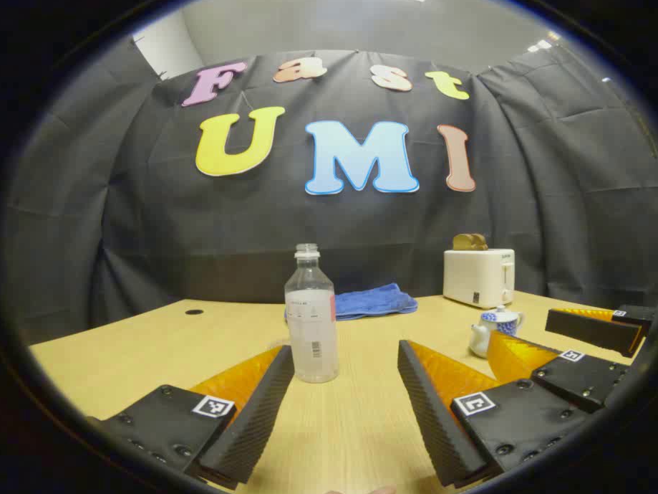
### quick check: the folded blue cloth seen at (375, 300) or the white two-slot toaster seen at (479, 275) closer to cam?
white two-slot toaster

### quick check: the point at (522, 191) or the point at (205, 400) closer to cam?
point at (205, 400)

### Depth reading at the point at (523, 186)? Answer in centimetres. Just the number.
70.0

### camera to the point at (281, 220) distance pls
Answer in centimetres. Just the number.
71.4

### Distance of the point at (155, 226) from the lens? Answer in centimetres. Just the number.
71.3

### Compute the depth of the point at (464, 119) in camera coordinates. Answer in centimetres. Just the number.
73.3

